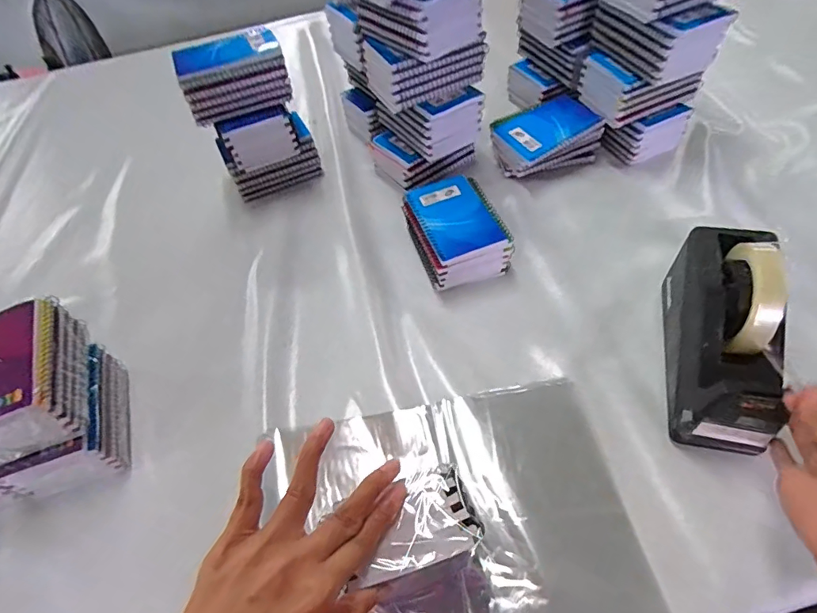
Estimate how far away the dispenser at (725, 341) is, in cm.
41.7
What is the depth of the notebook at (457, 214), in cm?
55.3
